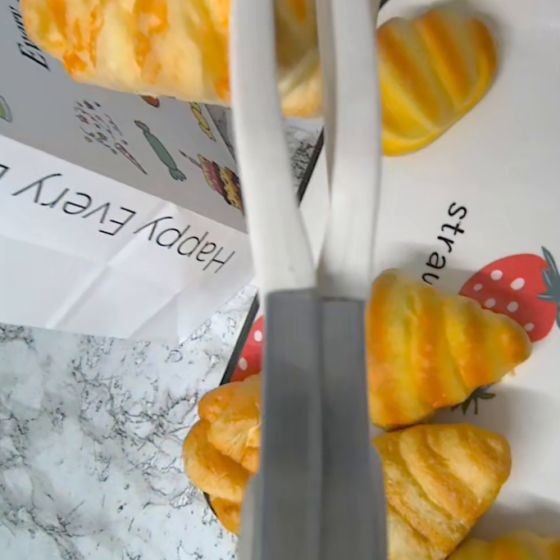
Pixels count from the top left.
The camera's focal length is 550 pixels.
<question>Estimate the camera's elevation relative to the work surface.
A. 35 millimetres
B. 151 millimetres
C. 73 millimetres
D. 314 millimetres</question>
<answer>D.</answer>
